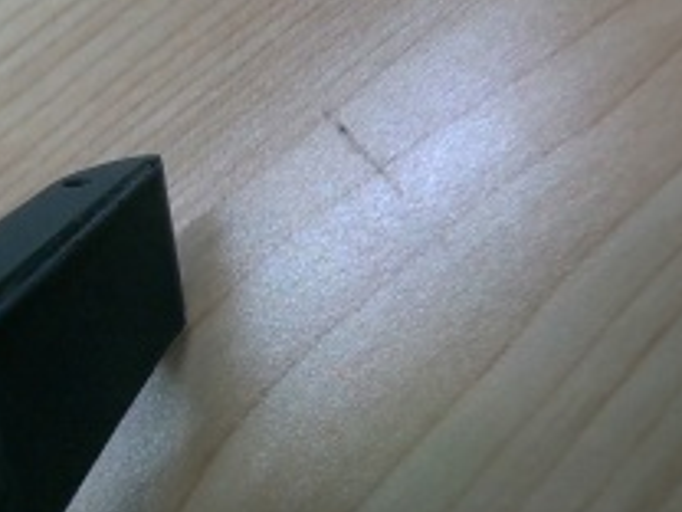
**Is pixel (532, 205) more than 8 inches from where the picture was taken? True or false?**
False.

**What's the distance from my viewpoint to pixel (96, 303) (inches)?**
3.0 inches.

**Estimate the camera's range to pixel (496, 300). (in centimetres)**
10.0 centimetres.

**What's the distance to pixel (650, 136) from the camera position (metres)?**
0.102 metres.

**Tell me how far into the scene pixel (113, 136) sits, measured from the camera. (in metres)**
0.113 metres.

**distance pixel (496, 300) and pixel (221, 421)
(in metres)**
0.041 metres.

